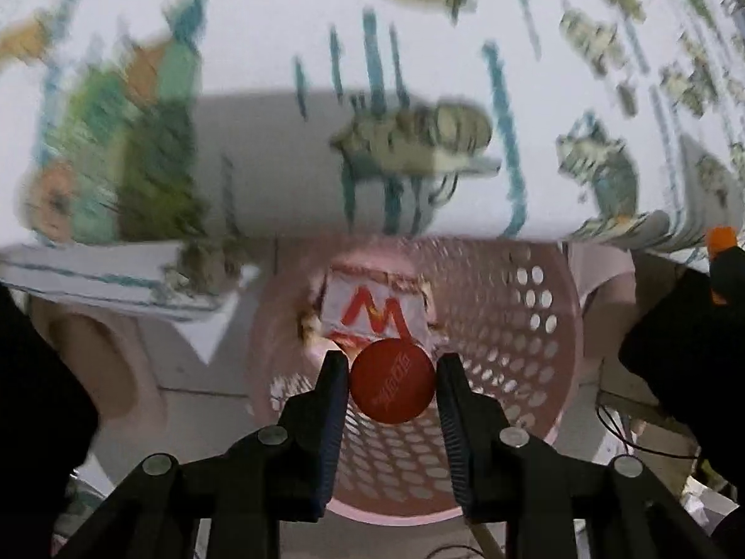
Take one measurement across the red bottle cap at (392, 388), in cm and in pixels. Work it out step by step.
Actual span ≈ 2.8 cm
Opposite edges: (390, 338), (394, 425)
Span in the image = √((394 - 390)² + (425 - 338)²) = 87 px
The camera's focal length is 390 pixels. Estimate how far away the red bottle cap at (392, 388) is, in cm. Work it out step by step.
Depth = focal length × actual span / span in the image = 390 × 2.8 / 87 = 12.6 cm
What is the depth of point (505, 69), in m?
0.13
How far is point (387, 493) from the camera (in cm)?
26.4
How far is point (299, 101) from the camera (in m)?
0.11
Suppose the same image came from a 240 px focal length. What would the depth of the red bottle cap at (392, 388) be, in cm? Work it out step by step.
Depth = focal length × actual span / span in the image = 240 × 2.8 / 87 = 7.7 cm
